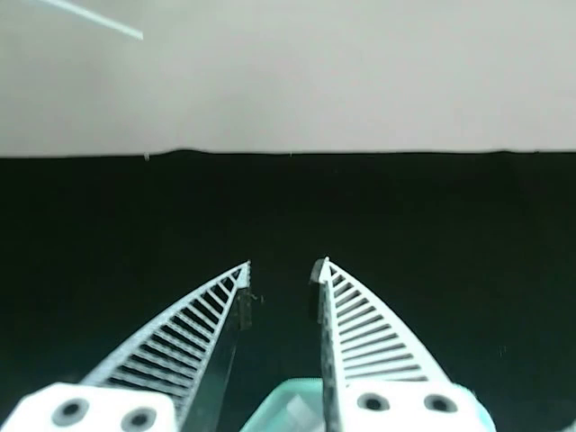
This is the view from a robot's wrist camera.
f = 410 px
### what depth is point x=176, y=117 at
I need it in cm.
45.2 cm from the camera.

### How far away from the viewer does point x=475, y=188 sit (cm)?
Roughly 48.5 cm from the viewpoint.

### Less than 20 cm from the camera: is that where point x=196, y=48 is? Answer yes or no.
no

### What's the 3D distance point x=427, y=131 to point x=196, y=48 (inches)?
They're about 10.9 in apart.

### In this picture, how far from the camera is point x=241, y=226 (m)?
0.461 m, roughly.

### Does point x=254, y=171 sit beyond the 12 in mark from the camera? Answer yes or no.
yes

